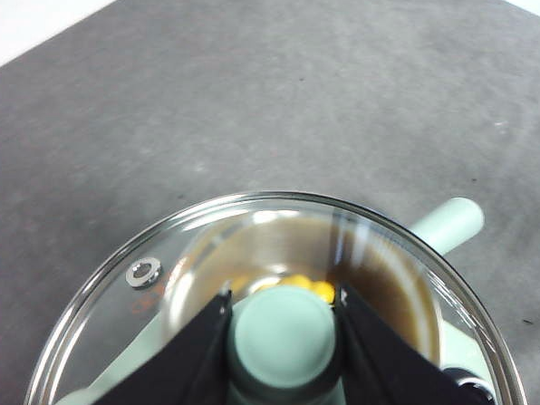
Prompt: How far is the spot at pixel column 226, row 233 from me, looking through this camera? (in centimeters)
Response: About 17.1 centimeters from the camera.

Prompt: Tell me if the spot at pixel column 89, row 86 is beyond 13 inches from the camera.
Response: Yes

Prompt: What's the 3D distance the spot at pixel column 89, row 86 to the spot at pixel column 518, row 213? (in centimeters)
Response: About 50.8 centimeters, straight-line.

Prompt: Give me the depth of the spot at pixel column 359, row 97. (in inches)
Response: It's 20.3 inches away.

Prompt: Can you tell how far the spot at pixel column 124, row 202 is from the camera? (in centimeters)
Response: It's roughly 41.8 centimeters from the lens.

